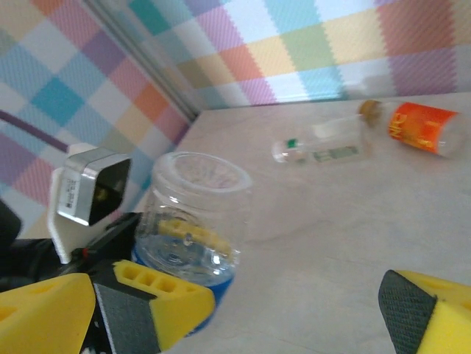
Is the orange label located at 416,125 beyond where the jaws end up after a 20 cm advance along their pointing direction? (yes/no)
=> Yes
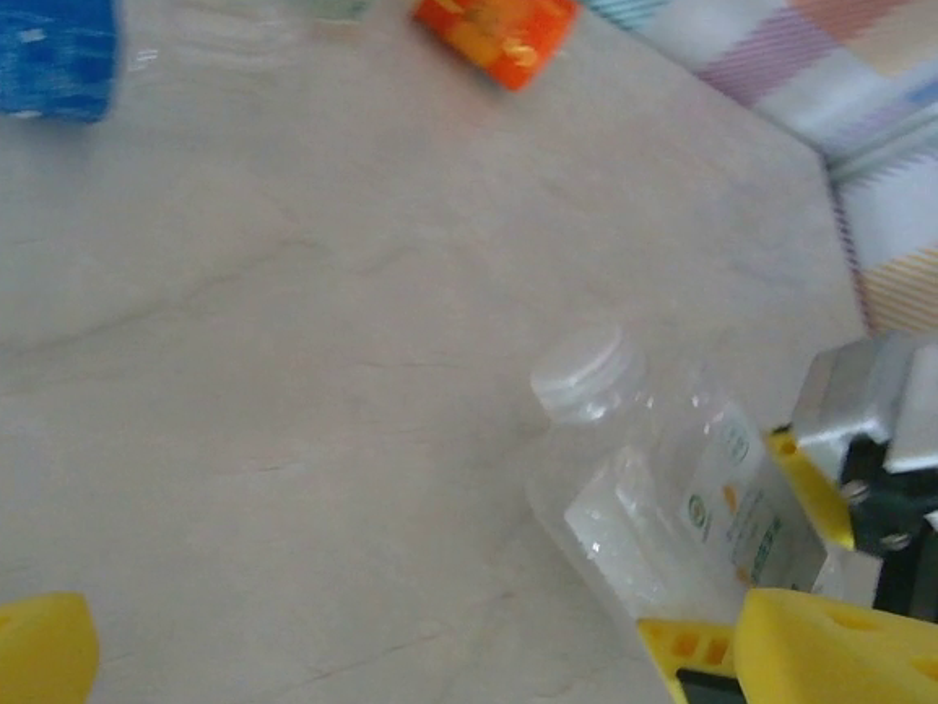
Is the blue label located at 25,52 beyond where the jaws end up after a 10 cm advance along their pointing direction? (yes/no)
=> Yes
